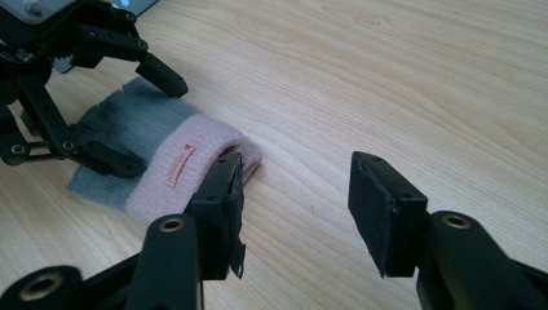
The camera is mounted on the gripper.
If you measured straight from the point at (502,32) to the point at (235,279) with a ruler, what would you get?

31.3 centimeters

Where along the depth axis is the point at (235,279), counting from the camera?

17.5 centimeters

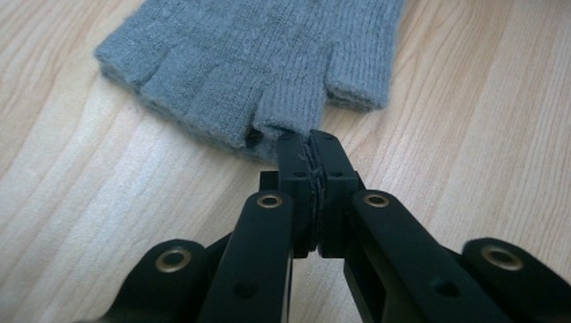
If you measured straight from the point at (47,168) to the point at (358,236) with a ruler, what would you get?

12.1 centimeters

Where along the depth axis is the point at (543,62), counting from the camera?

15.8 centimeters

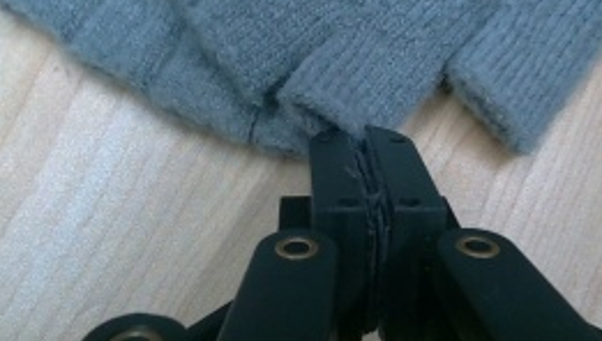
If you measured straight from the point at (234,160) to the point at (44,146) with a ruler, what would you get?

4.3 centimeters

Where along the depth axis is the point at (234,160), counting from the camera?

11.6 centimeters

